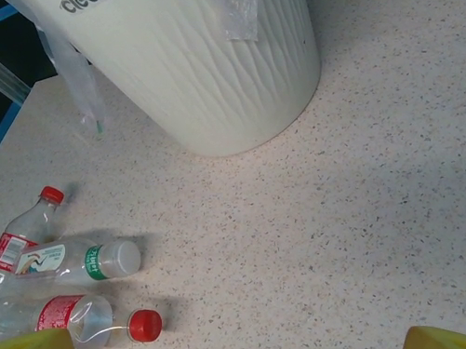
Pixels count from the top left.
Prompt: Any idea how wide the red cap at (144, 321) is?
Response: Close to 1.2 inches.

